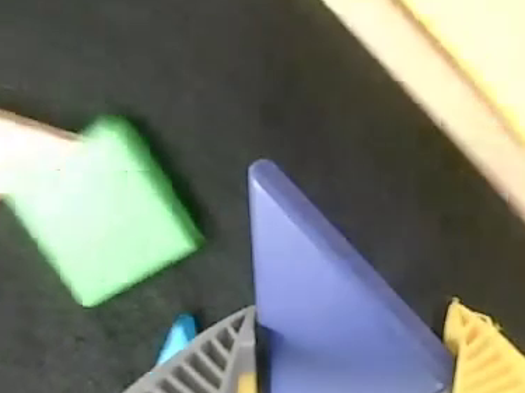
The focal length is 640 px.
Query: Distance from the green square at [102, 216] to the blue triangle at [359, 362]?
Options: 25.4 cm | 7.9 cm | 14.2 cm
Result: 7.9 cm
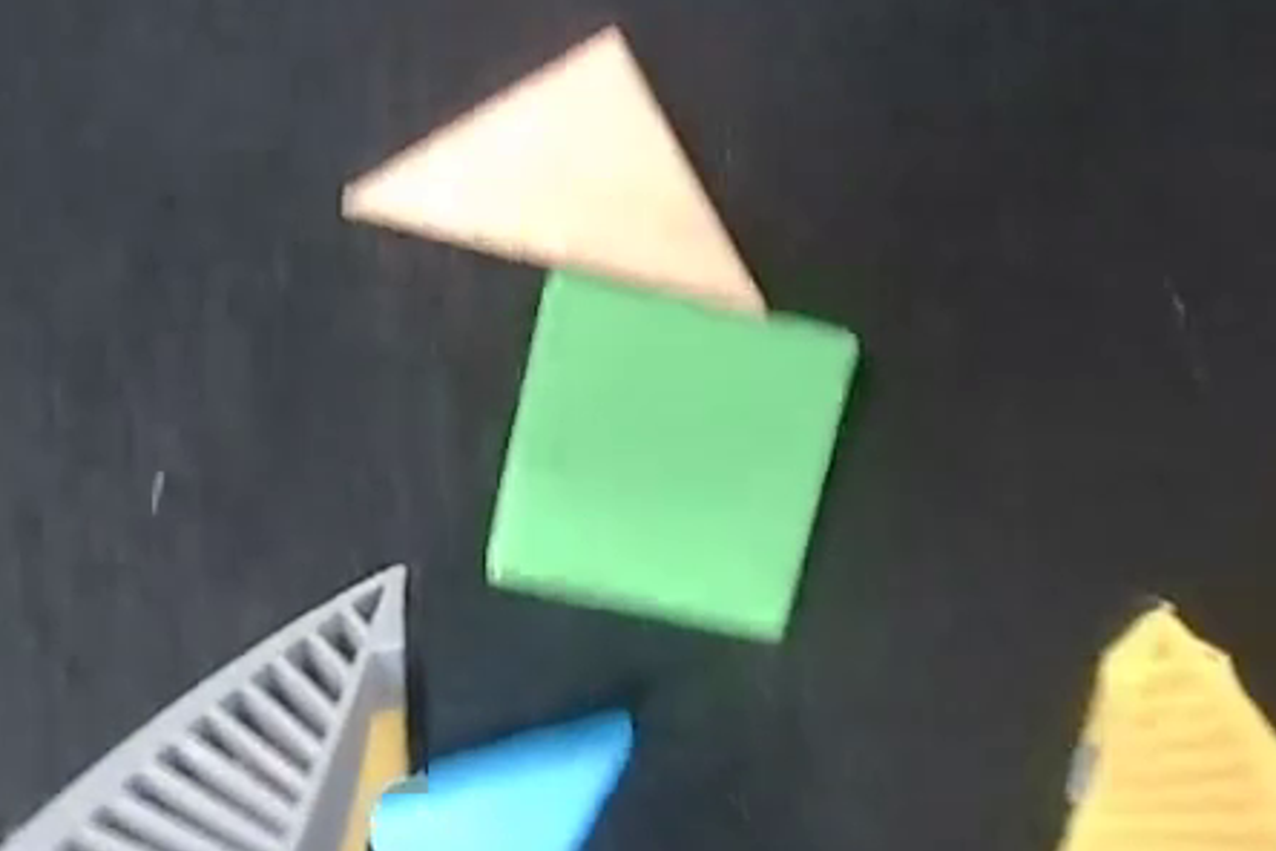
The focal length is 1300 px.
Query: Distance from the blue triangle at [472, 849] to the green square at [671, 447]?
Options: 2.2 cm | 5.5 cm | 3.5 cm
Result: 5.5 cm
